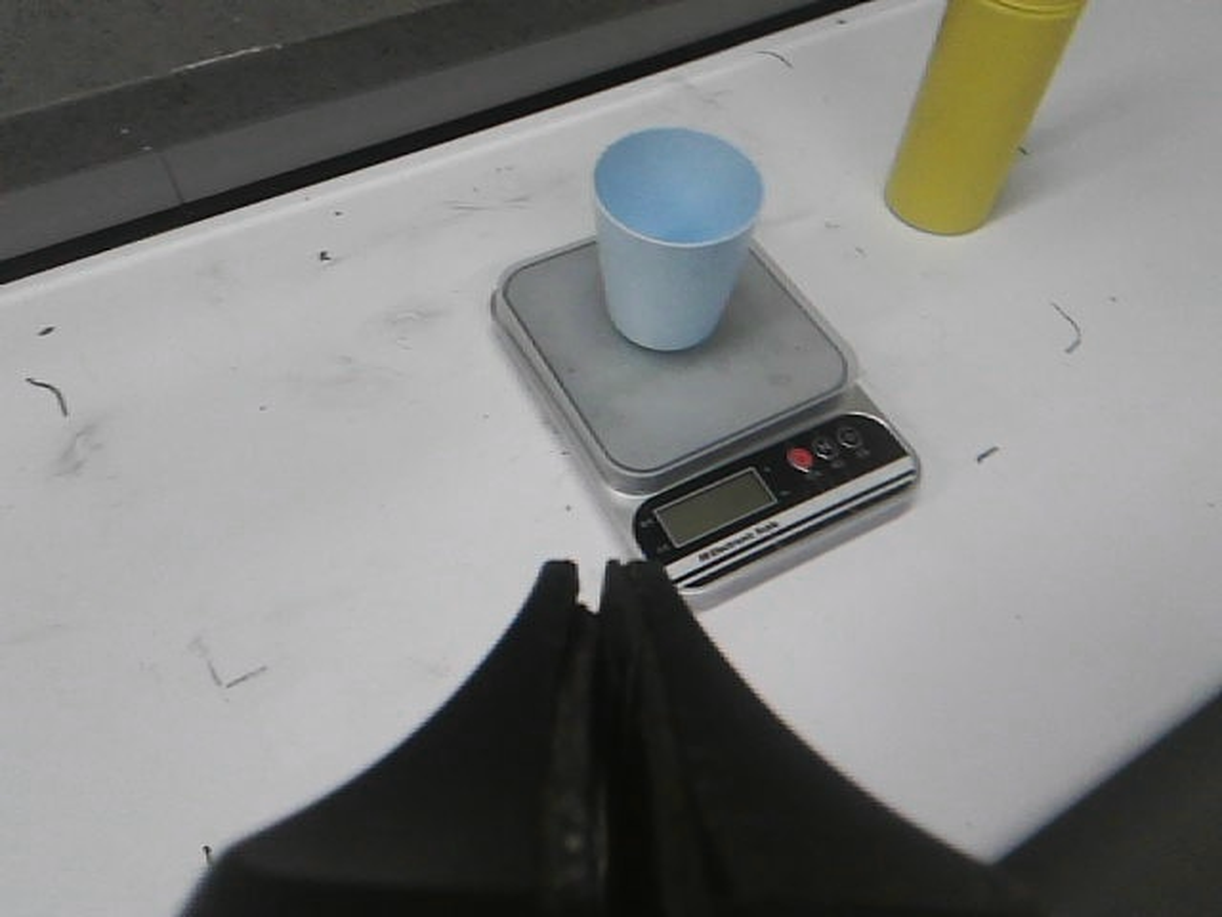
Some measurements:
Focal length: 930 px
Question: Provide the 3D position vector of the bottle in the camera's frame, axes x right, y down, z forward, in cm.
Answer: (19.1, -17.8, 47.1)

Question: Please state where the cup is relative to the camera as three numbers (x, y, z) in cm, using axes x right, y down, z forward.
Answer: (3.0, -10.5, 43.9)

